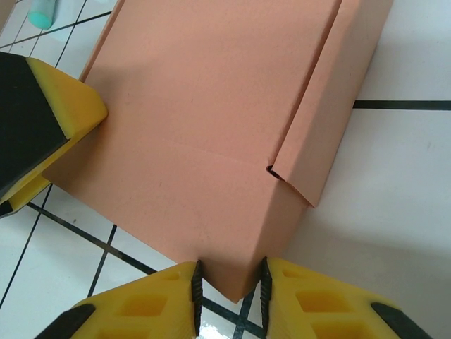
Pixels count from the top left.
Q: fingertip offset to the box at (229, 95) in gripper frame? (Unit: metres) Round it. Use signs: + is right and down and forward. 0.00, -0.05, 0.04
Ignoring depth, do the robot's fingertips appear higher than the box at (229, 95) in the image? no
